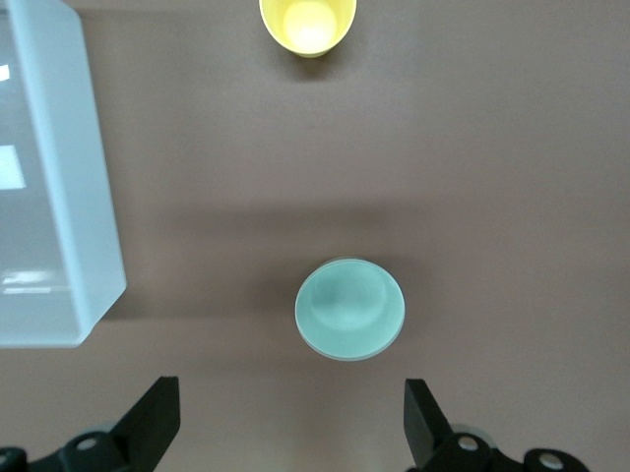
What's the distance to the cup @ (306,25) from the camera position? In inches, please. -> 14.8 in
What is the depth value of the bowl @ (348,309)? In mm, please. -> 470 mm
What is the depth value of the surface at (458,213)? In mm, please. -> 435 mm
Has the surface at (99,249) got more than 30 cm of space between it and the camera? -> yes
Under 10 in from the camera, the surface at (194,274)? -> no
